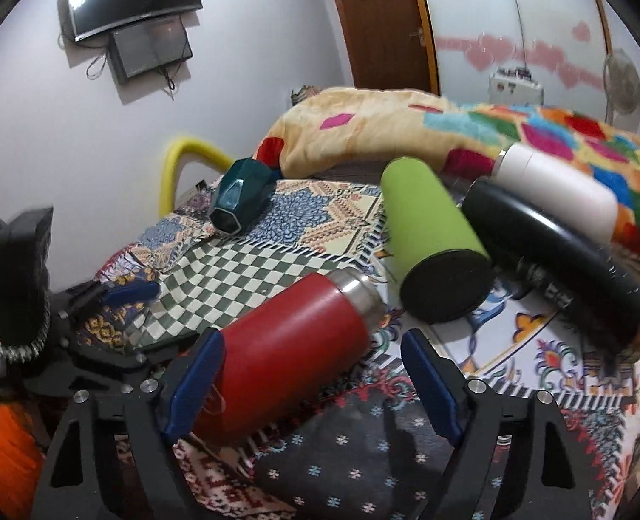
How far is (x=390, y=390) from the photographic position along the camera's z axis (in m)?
0.14

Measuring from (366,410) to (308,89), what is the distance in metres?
2.07

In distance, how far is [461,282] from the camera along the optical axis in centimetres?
14.3

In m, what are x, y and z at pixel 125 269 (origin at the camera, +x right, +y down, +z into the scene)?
(-0.381, 0.016, 0.414)

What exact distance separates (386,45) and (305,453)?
289.3cm

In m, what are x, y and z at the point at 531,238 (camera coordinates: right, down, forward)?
(0.155, -0.016, 0.146)

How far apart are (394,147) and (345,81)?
2.54m

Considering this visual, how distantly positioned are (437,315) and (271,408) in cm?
12.1

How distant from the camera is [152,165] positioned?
39.79 inches

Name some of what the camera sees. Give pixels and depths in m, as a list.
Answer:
- red bottle (290, 353): 0.119 m
- green bottle (434, 238): 0.146 m
- teal cup (241, 199): 0.289 m

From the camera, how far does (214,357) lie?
99 millimetres

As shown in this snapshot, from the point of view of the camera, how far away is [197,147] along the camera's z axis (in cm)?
116.8

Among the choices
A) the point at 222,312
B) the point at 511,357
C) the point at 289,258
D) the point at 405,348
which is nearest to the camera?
the point at 405,348

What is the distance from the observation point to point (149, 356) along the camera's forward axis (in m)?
0.12

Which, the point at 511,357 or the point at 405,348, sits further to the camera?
the point at 511,357

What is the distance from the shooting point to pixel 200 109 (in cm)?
113.8

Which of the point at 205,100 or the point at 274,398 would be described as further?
the point at 205,100

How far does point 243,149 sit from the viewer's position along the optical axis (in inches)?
58.45
